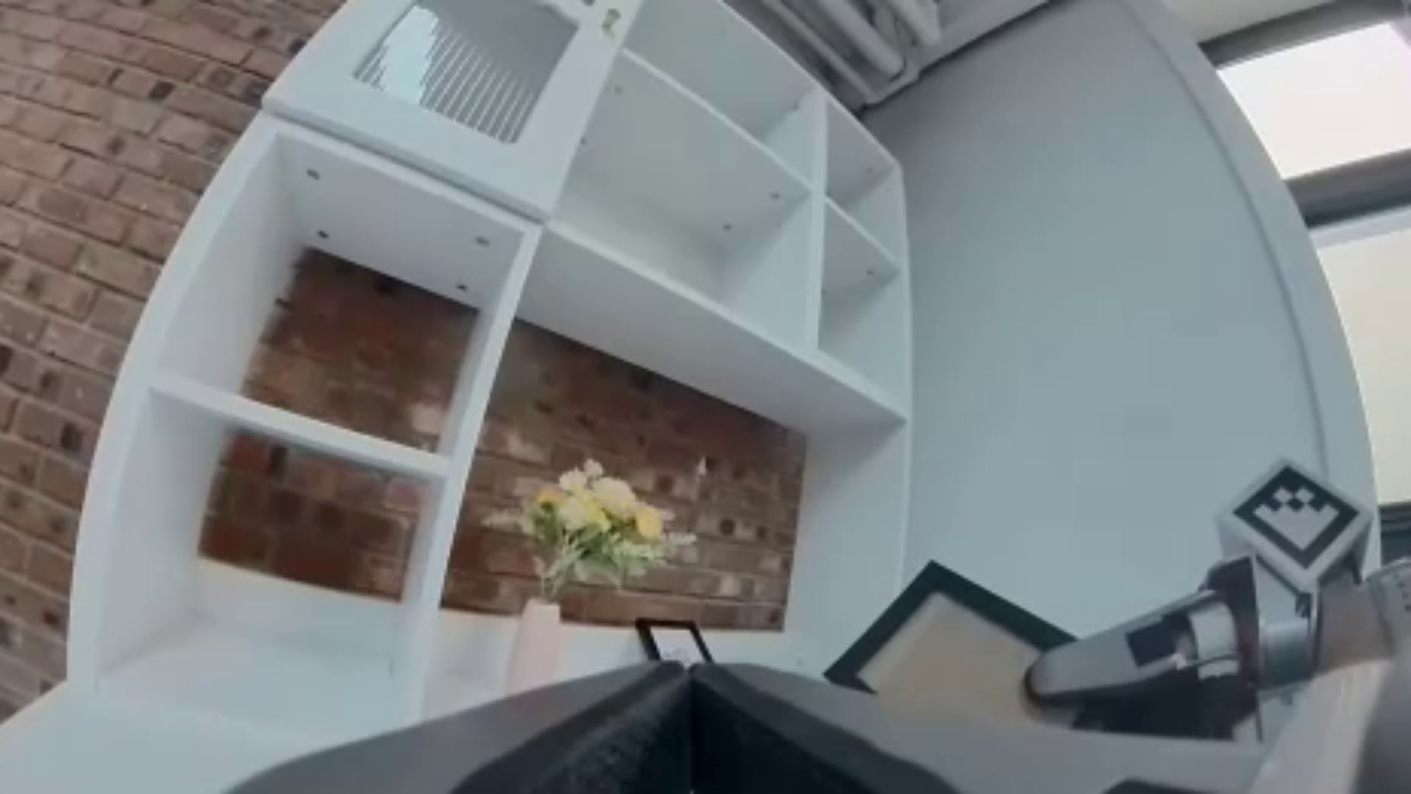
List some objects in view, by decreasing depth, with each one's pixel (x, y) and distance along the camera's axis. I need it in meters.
1. yellow flower bouquet: [591, 527], 0.534 m
2. pink vase: [533, 664], 0.480 m

